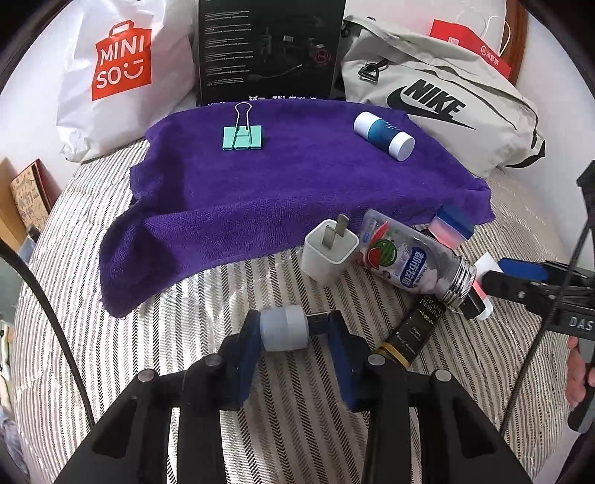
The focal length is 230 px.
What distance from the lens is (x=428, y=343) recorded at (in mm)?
123

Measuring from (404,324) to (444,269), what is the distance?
0.040m

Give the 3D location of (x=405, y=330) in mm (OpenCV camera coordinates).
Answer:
(66, 42, 119)

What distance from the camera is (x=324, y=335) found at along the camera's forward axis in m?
0.125

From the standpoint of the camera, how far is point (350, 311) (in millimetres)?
134

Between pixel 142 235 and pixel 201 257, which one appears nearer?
pixel 142 235

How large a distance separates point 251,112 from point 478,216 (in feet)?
0.967

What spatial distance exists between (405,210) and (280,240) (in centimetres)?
9.7

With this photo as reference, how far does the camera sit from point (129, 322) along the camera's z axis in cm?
11.5

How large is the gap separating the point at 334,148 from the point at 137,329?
252 mm

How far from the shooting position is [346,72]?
0.283 m

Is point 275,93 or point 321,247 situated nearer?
point 321,247

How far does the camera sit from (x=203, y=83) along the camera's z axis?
246 mm

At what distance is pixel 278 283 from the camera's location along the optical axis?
5.59 inches

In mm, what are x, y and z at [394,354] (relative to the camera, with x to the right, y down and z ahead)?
(56, 53, 110)

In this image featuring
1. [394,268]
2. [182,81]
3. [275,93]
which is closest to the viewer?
[394,268]

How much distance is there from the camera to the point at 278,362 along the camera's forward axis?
0.376 ft

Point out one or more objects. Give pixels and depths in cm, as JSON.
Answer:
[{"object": "little white plug", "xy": [285, 328], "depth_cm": 10.6}]
